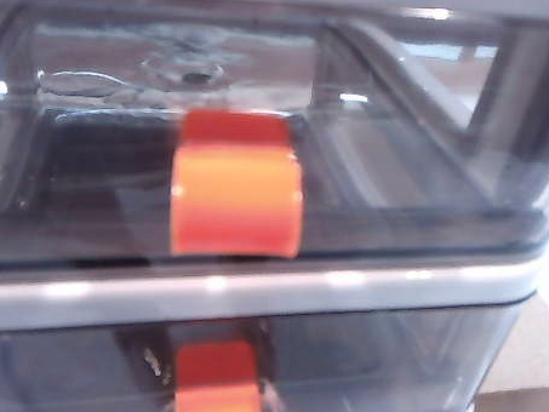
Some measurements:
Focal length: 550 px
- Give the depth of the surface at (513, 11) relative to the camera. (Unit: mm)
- ~81 mm
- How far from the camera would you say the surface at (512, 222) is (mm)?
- ~106 mm
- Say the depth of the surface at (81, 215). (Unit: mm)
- ~96 mm
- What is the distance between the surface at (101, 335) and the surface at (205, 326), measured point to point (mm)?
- ~19 mm
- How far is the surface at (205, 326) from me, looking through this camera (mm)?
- ~105 mm
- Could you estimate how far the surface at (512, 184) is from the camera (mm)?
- ~103 mm
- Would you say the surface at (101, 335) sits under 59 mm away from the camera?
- no
